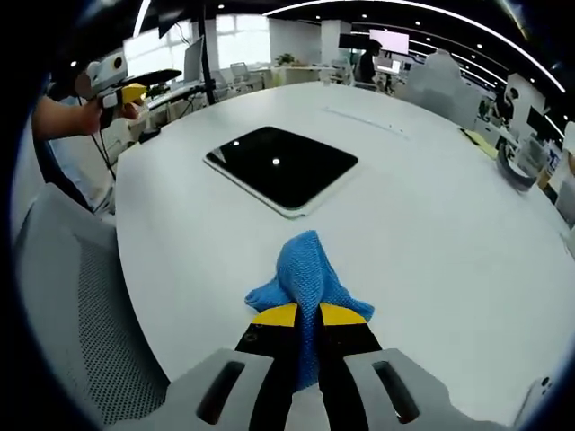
camera to point 224,171 distance pls
Reply in plain English.
266 mm or so.
Between point 363,173 and point 212,151, what's the distance? Reply in plain English.
Roughly 269 mm in a straight line.
Let me know the depth of point 152,200. Reply in plain English.
Roughly 236 mm.
Tell me if point 442,279 is nearer to the camera than 230 mm. (yes/no)
Yes
